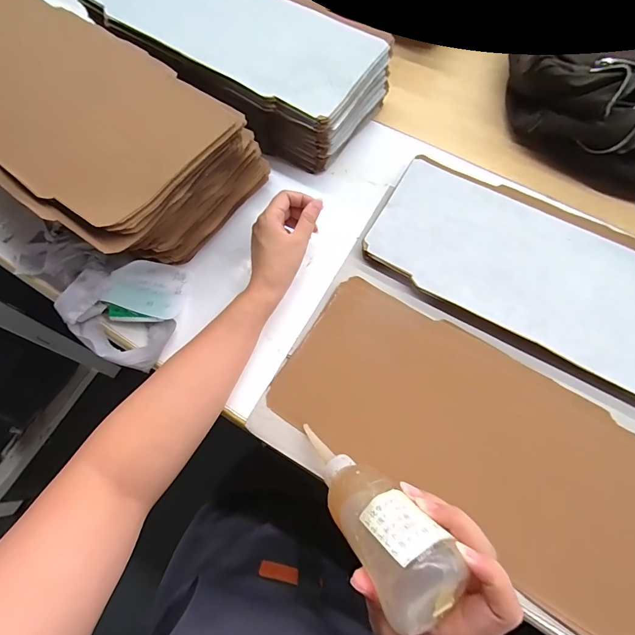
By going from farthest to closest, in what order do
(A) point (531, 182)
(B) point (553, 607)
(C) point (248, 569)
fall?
(A) point (531, 182) → (C) point (248, 569) → (B) point (553, 607)

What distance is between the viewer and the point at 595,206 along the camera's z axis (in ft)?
1.681

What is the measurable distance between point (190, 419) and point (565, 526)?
367 millimetres

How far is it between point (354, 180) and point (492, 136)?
22.6 centimetres

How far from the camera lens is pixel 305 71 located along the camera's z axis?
18.09 inches

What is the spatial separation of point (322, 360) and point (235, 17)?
0.489 m

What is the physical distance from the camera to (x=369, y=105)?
19.86 inches

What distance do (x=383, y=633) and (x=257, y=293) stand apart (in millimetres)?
288

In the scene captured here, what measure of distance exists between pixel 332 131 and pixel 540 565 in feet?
1.664

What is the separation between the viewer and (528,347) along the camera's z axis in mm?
422

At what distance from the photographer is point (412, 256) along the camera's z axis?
44.4 centimetres

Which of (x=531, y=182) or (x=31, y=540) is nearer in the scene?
(x=31, y=540)

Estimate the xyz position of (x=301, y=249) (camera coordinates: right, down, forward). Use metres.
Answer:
(-0.019, -0.074, 0.393)

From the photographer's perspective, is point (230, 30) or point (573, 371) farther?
point (230, 30)

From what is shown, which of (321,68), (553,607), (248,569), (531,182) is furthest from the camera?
(531,182)

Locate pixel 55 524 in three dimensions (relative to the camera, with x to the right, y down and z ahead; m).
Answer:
(-0.176, 0.138, 0.244)

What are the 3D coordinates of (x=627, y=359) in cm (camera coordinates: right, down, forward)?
(32.8, 4.3, 41.8)

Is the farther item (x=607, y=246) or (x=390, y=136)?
(x=390, y=136)

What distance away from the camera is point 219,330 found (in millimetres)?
364

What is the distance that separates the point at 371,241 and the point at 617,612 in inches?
16.00

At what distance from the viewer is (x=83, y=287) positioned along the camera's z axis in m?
0.368

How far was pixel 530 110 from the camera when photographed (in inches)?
20.41

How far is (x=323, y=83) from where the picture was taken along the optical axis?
452mm
